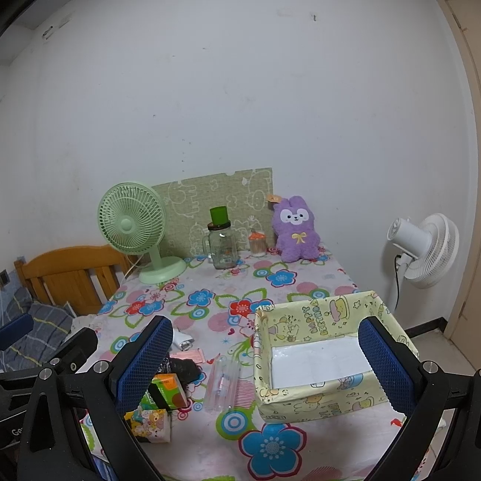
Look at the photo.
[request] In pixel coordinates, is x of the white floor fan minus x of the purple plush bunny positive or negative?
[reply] positive
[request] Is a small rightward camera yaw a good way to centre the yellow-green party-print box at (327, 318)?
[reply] yes
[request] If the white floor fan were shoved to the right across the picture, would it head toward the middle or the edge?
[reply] the edge
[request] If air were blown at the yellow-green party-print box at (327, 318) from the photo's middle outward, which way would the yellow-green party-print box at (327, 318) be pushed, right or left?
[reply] right
